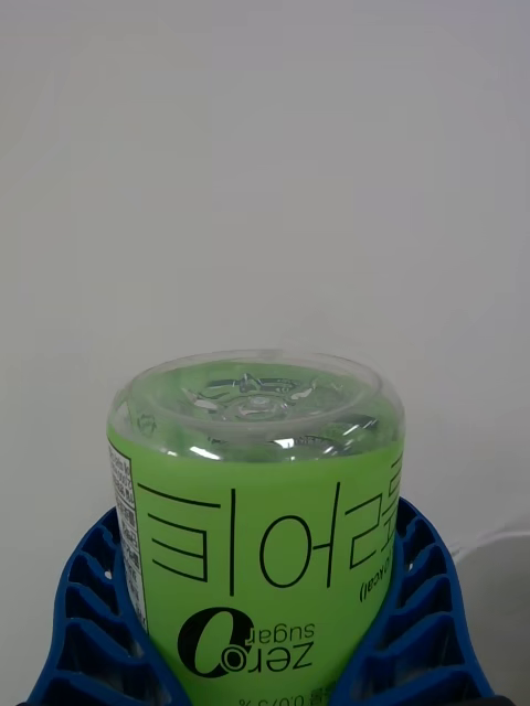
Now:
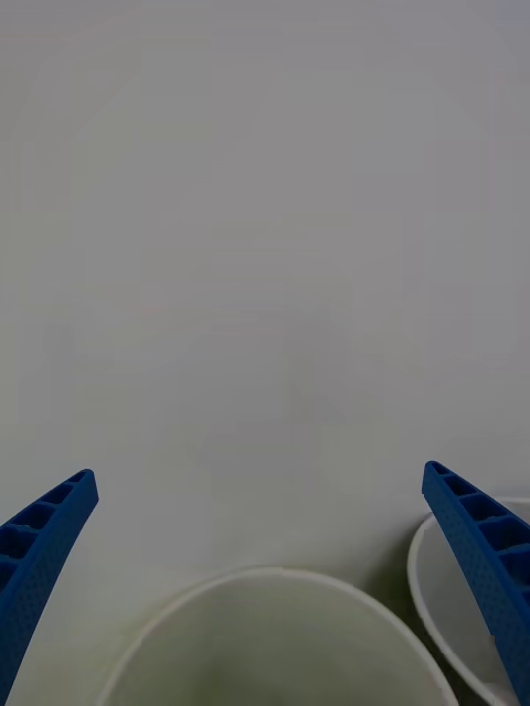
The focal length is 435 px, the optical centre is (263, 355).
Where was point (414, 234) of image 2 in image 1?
[407, 282]
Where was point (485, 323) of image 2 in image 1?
[490, 361]
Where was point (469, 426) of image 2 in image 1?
[486, 466]
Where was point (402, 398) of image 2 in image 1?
[413, 448]
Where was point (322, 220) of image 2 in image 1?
[312, 280]
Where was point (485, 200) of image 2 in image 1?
[476, 238]
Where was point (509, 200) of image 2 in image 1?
[500, 235]
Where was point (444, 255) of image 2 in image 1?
[440, 299]
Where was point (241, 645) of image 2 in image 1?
out of view
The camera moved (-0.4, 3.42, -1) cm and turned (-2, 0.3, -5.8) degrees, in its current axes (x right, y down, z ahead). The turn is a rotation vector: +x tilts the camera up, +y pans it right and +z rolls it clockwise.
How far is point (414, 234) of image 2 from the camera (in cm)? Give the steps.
In image 1: (407, 282)
Lens distortion: small
With the camera's turn undone = (407, 282) rotated by (2, -0.3, 5.8) degrees = (413, 281)
Disparity in y = 281 - 234 = 47 px
Pixels from centre = 281 - 355 = -74 px
Depth = (focal length * move down - pixels from centre * move ahead) / disparity = (435 * 3.42 - (-74) * (-1)) / 47 = (1487.7 - 74) / 47 = 1413.7 / 47 = 30.1 cm
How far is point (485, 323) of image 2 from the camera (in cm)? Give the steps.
In image 1: (490, 361)
Lens distortion: small
With the camera's turn undone = (490, 361) rotated by (2, -0.3, 5.8) degrees = (486, 369)
Disparity in y = 369 - 323 = 46 px
Pixels from centre = 369 - 355 = 14 px
Depth = (focal length * move down - pixels from centre * move ahead) / disparity = (435 * 3.42 - 14 * (-1)) / 46 = (1487.7 - (-14)) / 46 = 1501.7 / 46 = 32.6 cm
